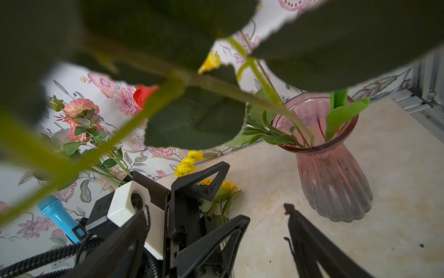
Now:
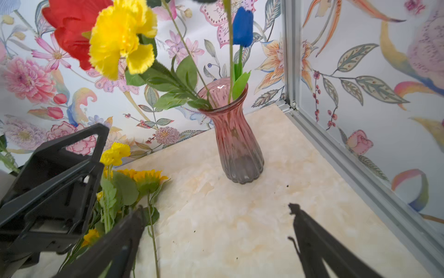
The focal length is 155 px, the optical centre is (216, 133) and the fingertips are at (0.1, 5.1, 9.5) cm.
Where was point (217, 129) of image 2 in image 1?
[301, 162]
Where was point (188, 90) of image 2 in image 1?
[266, 131]
